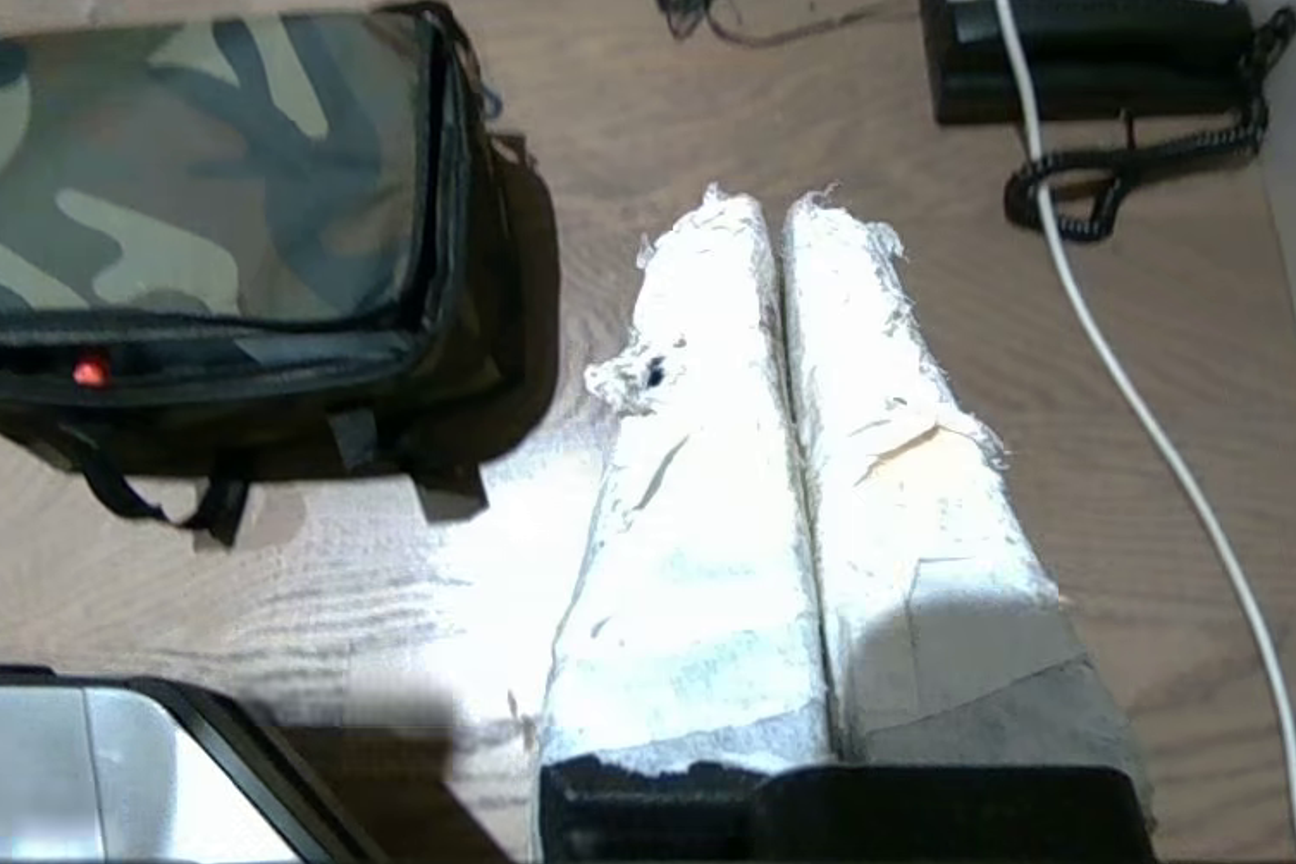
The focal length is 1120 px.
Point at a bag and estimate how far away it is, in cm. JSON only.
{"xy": [171, 253], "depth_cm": 57.2}
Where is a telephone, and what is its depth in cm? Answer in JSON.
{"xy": [1143, 43], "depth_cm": 71.2}
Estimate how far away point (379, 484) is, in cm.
70.0
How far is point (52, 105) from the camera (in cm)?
59.0
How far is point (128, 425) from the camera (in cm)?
59.3
